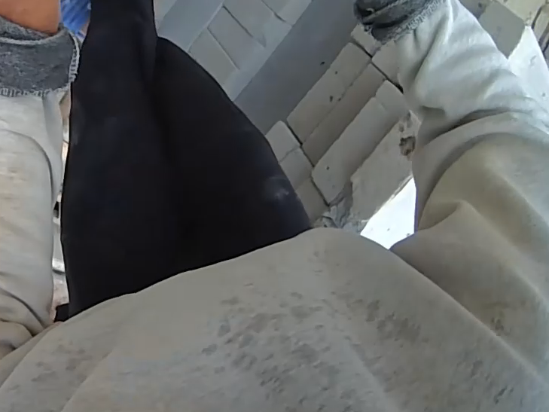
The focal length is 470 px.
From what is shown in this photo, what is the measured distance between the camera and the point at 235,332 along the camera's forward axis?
0.809 ft

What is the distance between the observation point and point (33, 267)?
0.32 m

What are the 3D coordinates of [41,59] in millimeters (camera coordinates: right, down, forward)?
(-156, -101, 277)

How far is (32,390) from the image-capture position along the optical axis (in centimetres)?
23.7

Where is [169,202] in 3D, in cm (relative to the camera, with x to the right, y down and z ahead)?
(-12.2, -0.4, 52.7)

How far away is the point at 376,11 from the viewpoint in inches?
13.78

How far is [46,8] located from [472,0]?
600mm

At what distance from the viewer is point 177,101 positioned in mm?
588

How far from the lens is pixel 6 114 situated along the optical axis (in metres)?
0.28

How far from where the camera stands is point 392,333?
0.25 meters

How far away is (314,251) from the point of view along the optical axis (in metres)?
0.34

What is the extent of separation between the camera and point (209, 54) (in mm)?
1079

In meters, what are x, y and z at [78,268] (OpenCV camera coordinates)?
(-0.214, 0.073, 0.480)

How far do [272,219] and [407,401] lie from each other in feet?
1.08
